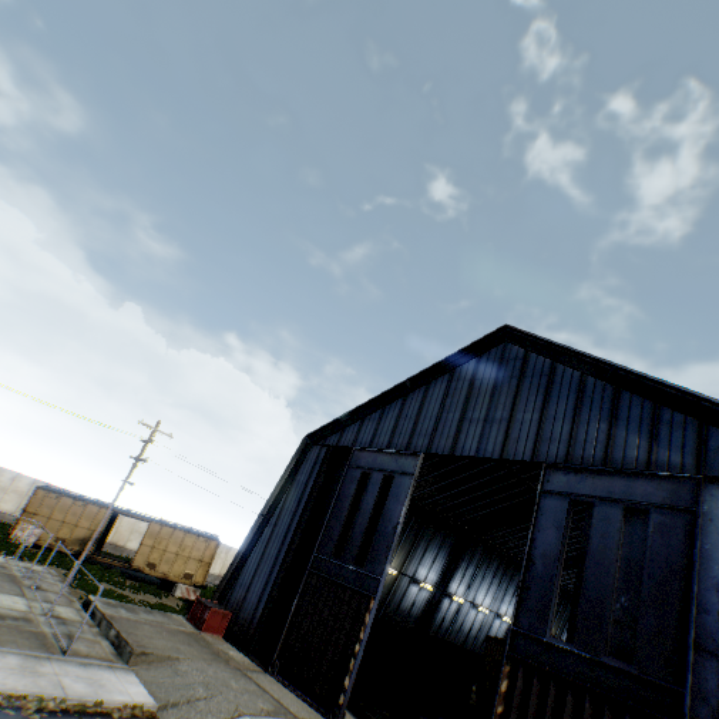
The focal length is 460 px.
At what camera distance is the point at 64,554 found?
30167mm

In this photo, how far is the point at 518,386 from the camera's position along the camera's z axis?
18.6m

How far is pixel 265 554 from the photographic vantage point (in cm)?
2378

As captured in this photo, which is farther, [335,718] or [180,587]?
[180,587]

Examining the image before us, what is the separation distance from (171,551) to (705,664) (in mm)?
31814

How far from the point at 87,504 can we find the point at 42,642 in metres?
19.0

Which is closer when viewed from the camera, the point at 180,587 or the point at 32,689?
the point at 32,689

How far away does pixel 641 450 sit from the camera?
1405 cm

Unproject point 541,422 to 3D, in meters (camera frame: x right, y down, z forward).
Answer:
(6.97, 2.50, 17.01)

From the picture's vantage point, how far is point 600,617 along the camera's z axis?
12.2 m

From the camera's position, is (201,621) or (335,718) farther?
(201,621)

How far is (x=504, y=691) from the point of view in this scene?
12756 millimetres

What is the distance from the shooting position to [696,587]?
11243mm

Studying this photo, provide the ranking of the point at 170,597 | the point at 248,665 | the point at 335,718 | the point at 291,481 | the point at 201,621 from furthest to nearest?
the point at 170,597 → the point at 291,481 → the point at 201,621 → the point at 248,665 → the point at 335,718

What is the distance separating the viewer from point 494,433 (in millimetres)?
18164

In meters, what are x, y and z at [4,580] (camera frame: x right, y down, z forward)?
(-15.77, 9.99, 20.29)

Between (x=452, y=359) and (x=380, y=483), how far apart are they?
22.5ft

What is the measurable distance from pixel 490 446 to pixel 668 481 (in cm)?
633

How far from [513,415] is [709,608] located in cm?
864

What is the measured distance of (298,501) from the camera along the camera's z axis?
24.3 metres

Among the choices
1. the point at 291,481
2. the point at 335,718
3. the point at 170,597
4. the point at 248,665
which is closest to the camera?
the point at 335,718

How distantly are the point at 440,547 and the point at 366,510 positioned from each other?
17.2m

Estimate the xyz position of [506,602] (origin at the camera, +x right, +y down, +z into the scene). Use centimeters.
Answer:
(1372, 2292, 4071)
